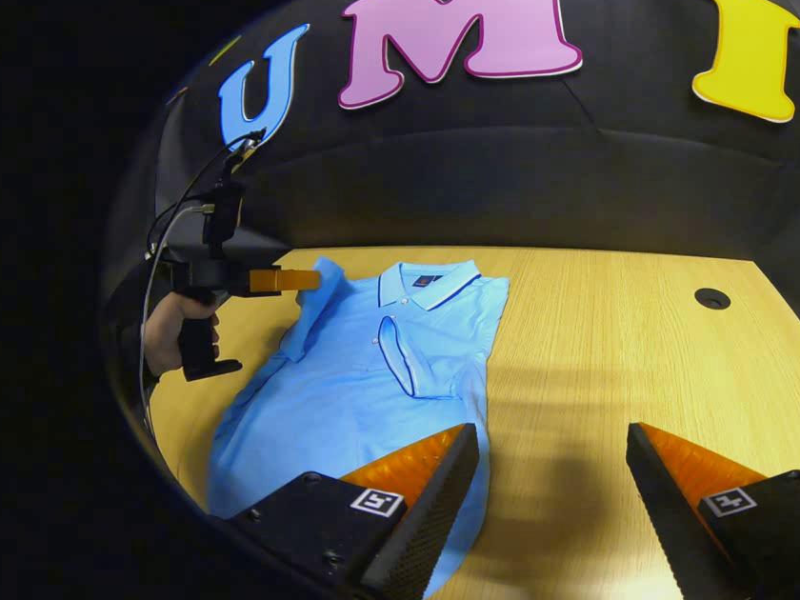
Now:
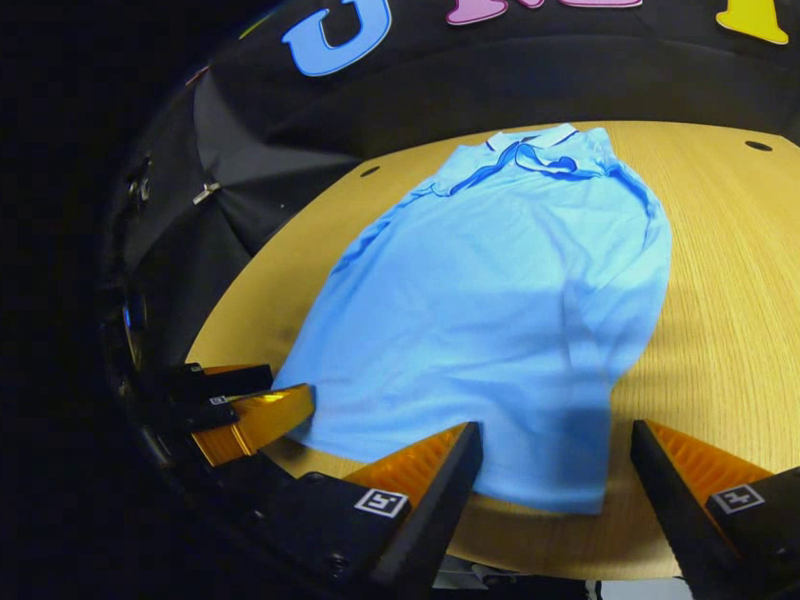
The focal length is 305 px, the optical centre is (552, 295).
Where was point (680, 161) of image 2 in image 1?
[576, 359]
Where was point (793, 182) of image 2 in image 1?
[742, 388]
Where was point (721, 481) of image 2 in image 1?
on the gripper
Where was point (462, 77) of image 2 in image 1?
[360, 184]
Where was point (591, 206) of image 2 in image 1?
hidden
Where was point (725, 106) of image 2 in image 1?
[682, 228]
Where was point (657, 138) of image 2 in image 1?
[571, 293]
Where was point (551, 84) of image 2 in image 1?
[456, 200]
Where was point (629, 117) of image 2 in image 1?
[553, 244]
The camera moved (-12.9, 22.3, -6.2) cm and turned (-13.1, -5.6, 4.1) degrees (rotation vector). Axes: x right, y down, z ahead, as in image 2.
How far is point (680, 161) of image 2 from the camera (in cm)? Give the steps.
In image 1: (576, 359)
Lens distortion: too large to triangulate
Estimated depth ≈ 38.0 cm
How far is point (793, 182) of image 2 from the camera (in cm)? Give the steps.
In image 1: (742, 388)
Lens distortion: too large to triangulate
Estimated depth ≈ 31.5 cm
